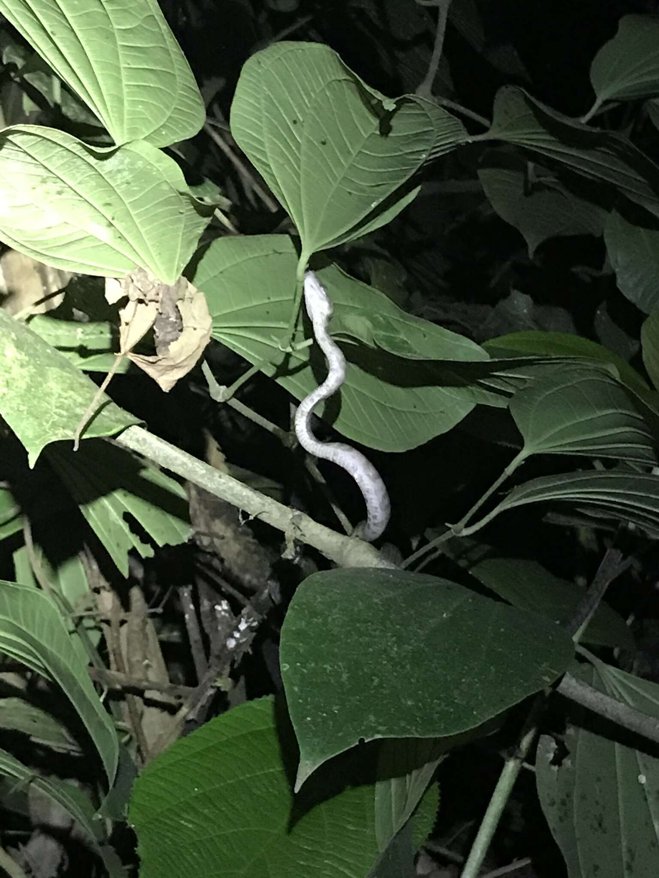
* **the light-spotted leaf seen at (400, 660) longest visible dimension:** 6 in
* **the light-spotted leaf seen at (400, 660) distance to camera:** 20 in
* **the large green leaf seen at (360, 314) size along longest axis:** 8 in
